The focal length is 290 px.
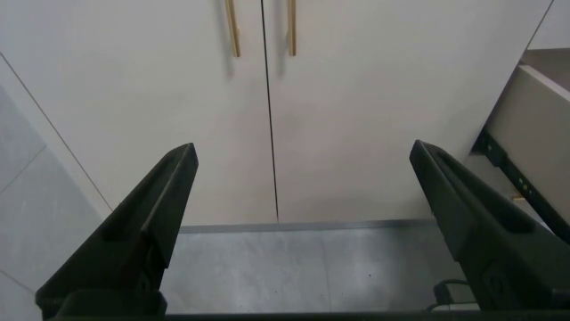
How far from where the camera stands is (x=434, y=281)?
0.687 m

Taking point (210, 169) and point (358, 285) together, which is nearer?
point (210, 169)

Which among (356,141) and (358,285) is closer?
(356,141)

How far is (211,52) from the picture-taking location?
412 millimetres

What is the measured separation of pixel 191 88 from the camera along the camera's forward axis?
1.480 feet

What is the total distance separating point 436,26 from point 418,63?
0.055 metres

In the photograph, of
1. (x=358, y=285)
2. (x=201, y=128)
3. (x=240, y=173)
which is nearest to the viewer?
(x=201, y=128)

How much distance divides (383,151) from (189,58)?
14.81 inches

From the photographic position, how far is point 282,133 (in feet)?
1.700

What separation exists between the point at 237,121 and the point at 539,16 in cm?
45.9

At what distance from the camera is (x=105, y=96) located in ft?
1.489

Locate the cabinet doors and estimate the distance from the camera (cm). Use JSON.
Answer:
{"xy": [263, 106], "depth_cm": 47.8}

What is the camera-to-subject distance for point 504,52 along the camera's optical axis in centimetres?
43.0

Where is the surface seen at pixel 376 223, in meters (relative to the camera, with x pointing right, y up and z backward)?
(0.247, -0.159, -0.778)

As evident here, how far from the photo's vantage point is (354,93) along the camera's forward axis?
1.537 feet

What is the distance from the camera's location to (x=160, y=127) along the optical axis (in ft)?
1.631

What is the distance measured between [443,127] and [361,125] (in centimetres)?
15.3

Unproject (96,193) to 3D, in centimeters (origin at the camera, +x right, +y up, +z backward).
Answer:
(-38.9, -6.3, -60.3)
